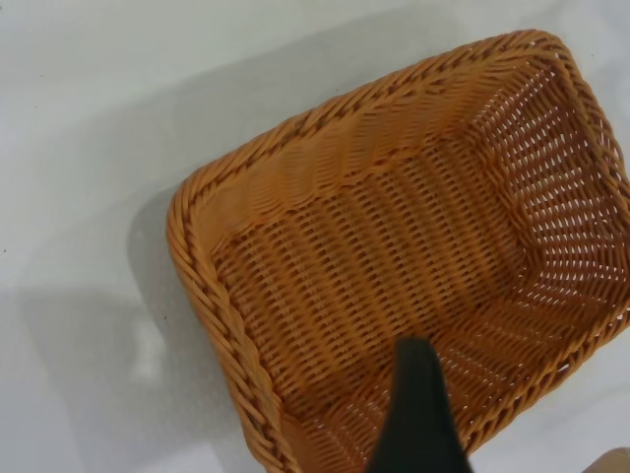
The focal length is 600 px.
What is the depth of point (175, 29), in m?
0.390
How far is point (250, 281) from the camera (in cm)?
37.6
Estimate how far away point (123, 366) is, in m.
0.352
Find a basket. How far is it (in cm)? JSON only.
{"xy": [443, 204], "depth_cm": 43.7}
